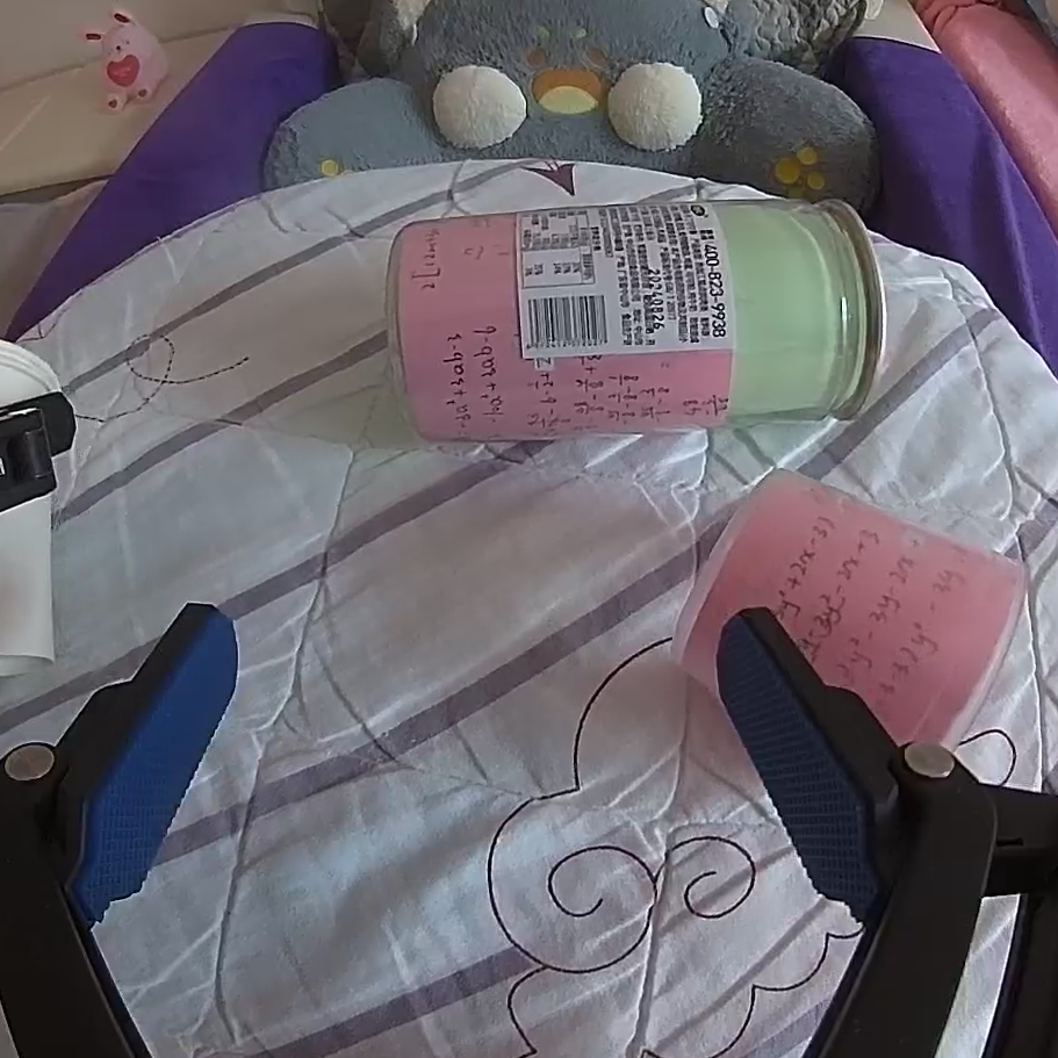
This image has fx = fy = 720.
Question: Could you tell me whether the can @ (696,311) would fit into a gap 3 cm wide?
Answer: nope

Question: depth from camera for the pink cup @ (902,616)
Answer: ~12.3 cm

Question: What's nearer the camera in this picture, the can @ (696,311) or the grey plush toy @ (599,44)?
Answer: the can

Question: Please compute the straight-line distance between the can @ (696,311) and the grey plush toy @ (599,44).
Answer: ~59.2 cm

